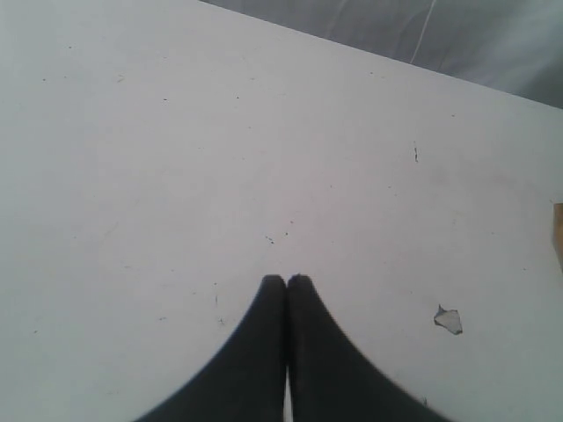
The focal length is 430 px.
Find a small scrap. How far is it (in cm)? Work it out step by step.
Pixel: (449, 320)
Opposite edges: (435, 314), (461, 325)
Size in pixels = sqrt((461 - 435)**2 + (325 - 314)**2) = 28 px
Physical size ~ 1.9 cm
Depth = focal length * physical size / size in pixels = 430 * 1.9 / 28 = 29.2 cm
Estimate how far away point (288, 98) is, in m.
0.49
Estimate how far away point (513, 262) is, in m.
0.36
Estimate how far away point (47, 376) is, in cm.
21.6
